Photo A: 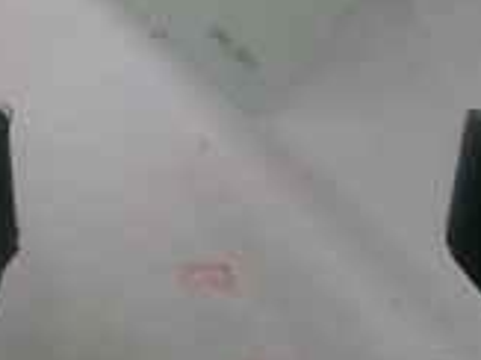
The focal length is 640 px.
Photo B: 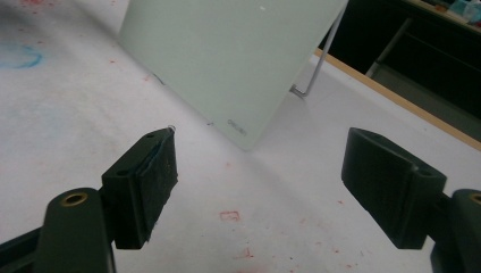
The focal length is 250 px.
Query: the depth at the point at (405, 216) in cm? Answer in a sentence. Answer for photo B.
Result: The point at (405, 216) appears at a camera distance of 7.2 cm.
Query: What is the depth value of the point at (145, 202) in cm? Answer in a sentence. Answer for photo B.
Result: The camera depth at the point at (145, 202) is 7.1 cm.
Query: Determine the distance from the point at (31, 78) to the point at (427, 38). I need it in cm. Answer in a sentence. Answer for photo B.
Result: The actual distance between the point at (31, 78) and the point at (427, 38) is close to 167.6 cm.
